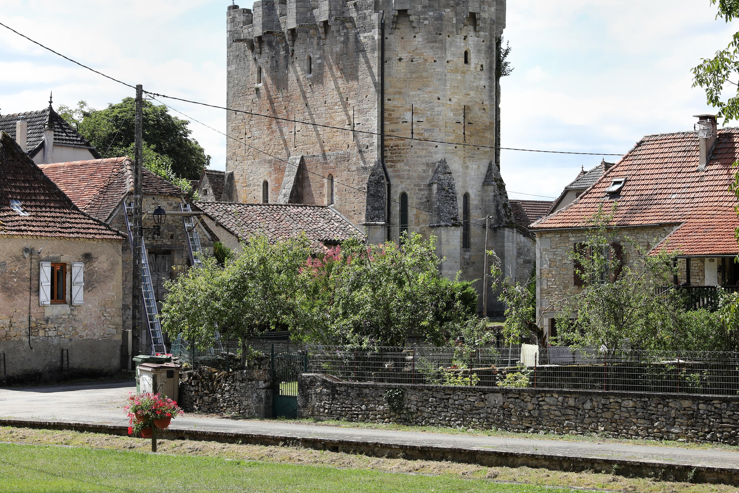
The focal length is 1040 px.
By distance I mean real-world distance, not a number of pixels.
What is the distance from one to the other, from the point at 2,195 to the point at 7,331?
407 centimetres

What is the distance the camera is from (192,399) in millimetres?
23962

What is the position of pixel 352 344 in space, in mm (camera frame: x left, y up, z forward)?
(403, -2243, 23883)

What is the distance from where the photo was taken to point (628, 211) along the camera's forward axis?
3271 centimetres

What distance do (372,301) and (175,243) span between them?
41.7 ft

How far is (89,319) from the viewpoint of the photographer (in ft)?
99.9

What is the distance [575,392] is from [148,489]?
32.0 feet

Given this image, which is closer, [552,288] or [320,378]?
[320,378]

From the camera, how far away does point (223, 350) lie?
24.8 meters

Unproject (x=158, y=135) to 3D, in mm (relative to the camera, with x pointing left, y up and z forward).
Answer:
(13533, 7140, 66426)

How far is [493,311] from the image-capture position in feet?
166

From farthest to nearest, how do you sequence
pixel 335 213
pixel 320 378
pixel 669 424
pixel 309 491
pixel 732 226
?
pixel 335 213
pixel 732 226
pixel 320 378
pixel 669 424
pixel 309 491

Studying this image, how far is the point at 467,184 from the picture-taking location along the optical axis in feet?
171

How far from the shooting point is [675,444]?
1852 cm

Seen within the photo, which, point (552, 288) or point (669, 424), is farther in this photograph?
point (552, 288)

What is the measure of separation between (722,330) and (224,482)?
13433 millimetres

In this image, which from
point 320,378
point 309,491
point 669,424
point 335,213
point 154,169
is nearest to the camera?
point 309,491

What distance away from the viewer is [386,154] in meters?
51.4

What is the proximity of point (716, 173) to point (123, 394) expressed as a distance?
741 inches

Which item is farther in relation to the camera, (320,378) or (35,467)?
(320,378)

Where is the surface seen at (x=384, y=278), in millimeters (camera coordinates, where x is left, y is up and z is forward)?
(-347, -758, 24518)

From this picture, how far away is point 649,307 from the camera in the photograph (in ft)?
74.0

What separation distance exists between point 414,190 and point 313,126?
22.2ft
